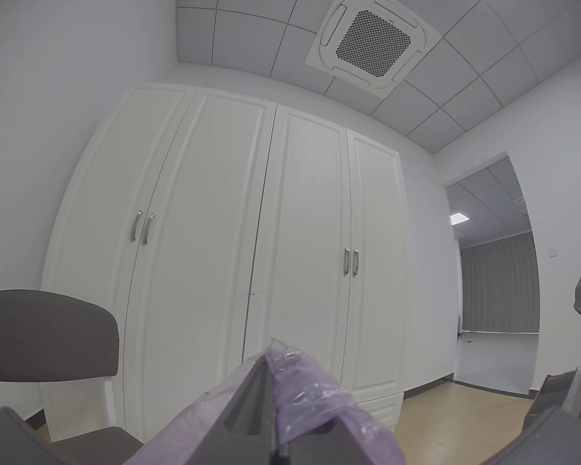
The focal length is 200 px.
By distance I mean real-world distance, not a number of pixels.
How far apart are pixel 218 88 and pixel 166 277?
68.40 inches

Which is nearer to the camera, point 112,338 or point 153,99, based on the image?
point 112,338

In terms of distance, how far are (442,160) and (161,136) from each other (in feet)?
10.239

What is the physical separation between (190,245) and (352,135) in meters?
0.978

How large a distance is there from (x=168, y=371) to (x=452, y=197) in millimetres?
4677

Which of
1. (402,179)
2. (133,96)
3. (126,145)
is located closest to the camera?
(126,145)

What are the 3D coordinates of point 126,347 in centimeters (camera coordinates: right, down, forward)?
(-52.1, 35.6, 44.6)

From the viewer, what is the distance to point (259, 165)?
785 millimetres

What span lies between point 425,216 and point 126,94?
8.671 feet

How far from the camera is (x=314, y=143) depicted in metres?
0.918

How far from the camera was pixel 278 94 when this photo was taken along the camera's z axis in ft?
5.639

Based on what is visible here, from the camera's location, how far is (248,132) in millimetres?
817

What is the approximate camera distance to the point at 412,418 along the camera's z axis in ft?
3.197

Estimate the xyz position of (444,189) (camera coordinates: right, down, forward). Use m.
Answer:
(2.092, -0.627, 2.327)

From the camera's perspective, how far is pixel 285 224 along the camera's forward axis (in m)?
0.750

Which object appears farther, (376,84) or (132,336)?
(376,84)

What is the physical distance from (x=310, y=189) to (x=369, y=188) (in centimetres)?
33.2

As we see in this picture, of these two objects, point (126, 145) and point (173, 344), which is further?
point (126, 145)

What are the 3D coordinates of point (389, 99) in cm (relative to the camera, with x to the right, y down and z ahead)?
(106.5, -143.9, 184.1)

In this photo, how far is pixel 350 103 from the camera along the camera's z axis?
6.512 feet

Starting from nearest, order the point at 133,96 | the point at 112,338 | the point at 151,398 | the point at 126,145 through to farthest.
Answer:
the point at 112,338 < the point at 151,398 < the point at 126,145 < the point at 133,96

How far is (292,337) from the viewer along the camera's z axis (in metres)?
0.642

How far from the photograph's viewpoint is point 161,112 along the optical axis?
2.344ft
